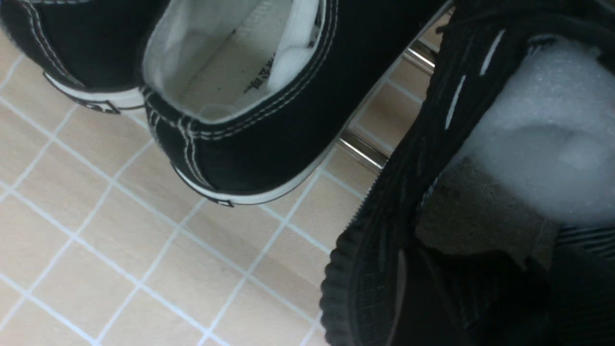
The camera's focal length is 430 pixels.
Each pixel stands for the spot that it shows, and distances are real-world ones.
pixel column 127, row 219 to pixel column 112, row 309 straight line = 5 cm
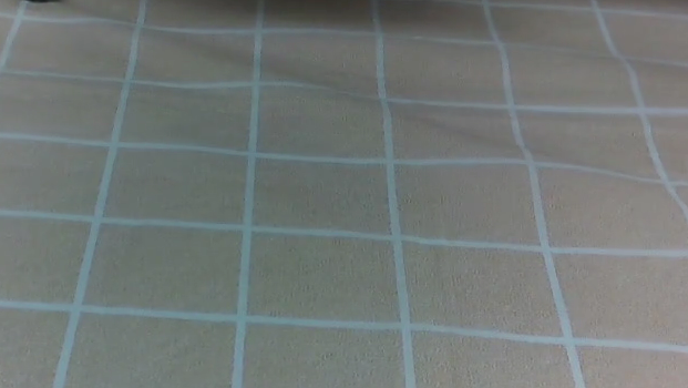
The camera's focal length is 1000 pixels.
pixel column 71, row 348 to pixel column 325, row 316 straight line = 8 cm
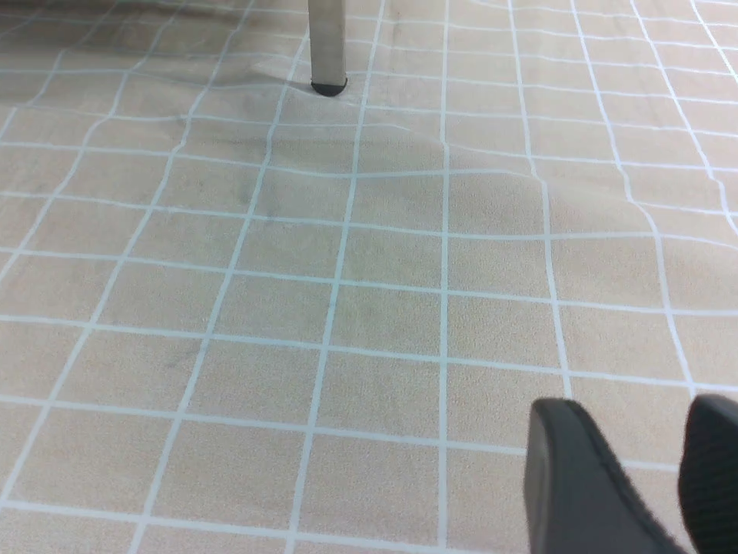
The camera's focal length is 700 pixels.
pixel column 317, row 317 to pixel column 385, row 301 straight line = 3 cm
